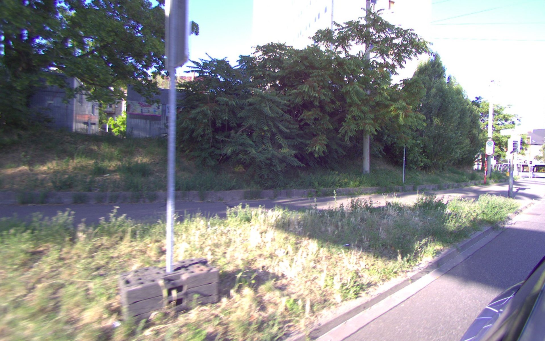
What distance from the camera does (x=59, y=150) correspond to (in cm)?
1022

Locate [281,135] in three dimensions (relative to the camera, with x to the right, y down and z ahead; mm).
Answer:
(477, -1190, 10873)

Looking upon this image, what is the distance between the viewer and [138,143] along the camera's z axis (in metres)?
12.0

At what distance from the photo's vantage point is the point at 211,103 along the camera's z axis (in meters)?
10.7

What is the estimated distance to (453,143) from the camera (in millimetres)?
19721

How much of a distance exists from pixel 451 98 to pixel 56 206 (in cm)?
2277

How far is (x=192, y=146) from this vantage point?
11.6 meters

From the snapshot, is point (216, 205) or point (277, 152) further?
point (277, 152)

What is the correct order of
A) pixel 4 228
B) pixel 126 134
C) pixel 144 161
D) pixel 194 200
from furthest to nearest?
1. pixel 126 134
2. pixel 144 161
3. pixel 194 200
4. pixel 4 228

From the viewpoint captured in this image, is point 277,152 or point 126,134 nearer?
point 277,152

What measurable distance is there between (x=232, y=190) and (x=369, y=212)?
4572mm

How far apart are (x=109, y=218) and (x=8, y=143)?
6881 mm

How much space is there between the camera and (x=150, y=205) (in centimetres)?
804

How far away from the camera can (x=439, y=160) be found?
20327 mm

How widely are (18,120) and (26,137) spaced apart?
3.11 feet

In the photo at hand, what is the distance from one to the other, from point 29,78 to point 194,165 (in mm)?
5766

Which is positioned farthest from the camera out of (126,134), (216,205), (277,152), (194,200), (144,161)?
(126,134)

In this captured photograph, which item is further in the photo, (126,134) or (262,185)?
(126,134)

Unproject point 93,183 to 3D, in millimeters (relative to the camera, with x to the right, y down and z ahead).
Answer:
(-5135, 455, 8259)

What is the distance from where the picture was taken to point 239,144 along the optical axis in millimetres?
10219

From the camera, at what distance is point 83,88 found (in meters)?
8.35

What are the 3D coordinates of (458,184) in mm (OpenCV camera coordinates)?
(12010, 1075, 17856)

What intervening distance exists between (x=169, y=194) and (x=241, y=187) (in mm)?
2508
